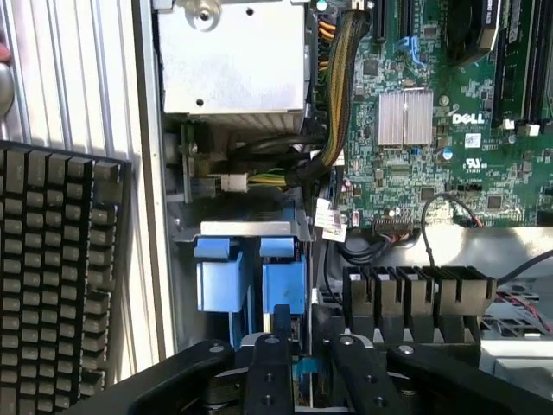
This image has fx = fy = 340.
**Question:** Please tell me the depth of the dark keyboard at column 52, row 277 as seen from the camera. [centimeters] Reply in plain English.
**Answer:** It's roughly 31.5 centimetres from the lens.

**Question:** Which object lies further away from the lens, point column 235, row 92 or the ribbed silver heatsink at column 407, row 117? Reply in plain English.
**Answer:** the ribbed silver heatsink at column 407, row 117

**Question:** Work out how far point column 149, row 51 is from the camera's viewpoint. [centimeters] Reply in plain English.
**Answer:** Somewhere near 14.5 centimetres.

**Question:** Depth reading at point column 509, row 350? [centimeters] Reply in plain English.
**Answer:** 23.3 centimetres, roughly.

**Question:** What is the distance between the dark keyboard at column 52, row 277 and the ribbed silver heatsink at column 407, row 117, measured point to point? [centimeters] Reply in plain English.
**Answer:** 34.9 centimetres

